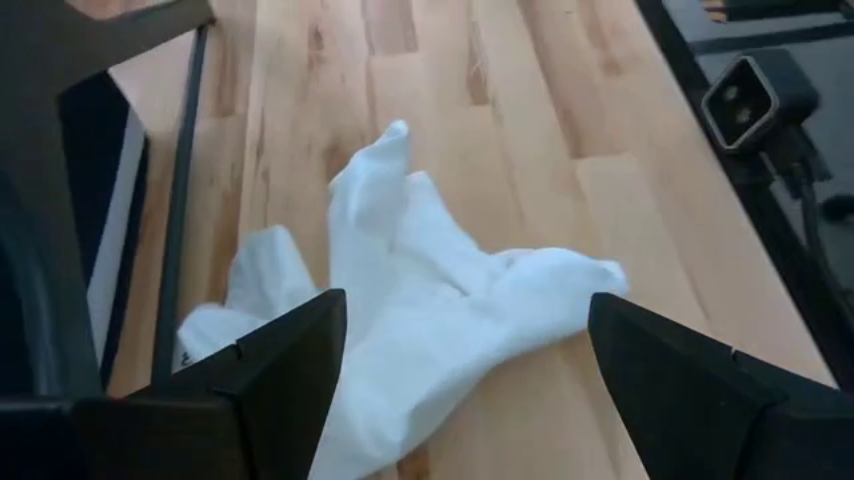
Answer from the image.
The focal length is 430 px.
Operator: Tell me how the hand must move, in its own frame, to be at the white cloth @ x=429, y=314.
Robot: left: 1 cm, down: 5 cm, forward: 10 cm
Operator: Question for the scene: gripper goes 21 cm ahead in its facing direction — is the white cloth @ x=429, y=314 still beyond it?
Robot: no
